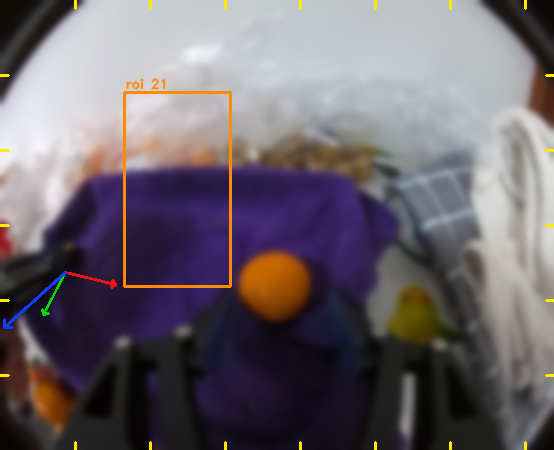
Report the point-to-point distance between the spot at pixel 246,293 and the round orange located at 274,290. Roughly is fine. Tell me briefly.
~17 millimetres

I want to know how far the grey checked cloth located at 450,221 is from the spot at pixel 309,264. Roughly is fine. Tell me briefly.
Roughly 124 millimetres in a straight line.

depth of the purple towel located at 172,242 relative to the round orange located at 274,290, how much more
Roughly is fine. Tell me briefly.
Estimated 60 millimetres.

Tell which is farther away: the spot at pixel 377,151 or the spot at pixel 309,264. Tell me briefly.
The spot at pixel 377,151 is farther.

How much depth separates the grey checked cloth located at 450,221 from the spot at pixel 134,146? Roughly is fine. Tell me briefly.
The spot at pixel 134,146 is 65 millimetres farther back.

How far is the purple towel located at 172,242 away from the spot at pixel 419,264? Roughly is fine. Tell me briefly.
Looks like 214 millimetres.

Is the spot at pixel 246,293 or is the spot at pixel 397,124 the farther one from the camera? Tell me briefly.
It's the spot at pixel 397,124.

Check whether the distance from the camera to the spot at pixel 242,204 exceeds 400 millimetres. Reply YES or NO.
NO

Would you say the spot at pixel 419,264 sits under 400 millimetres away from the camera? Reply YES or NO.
YES

